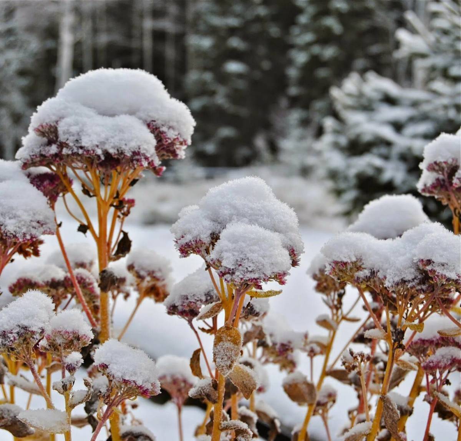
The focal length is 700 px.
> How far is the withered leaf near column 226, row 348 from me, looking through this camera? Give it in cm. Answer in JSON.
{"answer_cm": 41.3}
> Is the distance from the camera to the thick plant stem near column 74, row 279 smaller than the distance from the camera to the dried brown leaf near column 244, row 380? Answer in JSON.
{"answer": false}
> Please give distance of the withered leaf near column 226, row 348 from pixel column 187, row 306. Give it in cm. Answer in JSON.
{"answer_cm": 7.0}
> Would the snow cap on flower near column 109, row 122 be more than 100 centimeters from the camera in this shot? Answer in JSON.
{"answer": false}
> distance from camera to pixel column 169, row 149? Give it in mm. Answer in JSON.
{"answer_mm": 520}
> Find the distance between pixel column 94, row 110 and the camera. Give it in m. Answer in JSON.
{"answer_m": 0.499}
